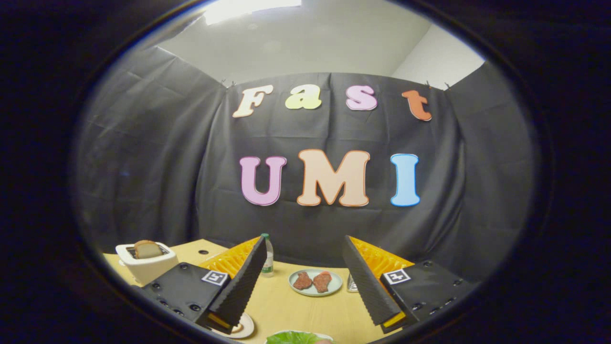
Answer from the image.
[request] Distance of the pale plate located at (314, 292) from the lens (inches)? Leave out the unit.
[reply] 16
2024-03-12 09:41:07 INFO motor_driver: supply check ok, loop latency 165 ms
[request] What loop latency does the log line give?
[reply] 165 ms
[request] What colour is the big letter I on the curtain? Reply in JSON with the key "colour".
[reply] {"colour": "light blue"}
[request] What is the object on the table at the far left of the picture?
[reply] It is a toaster with a slice of bread in it.
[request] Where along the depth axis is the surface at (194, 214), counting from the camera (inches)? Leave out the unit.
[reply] 33
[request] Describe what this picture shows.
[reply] A two-fingered gripper reaches over a wooden table with food on it, in front of a dark curtain decorated with colourful letters.
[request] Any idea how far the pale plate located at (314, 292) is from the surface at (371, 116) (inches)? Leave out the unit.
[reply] 40
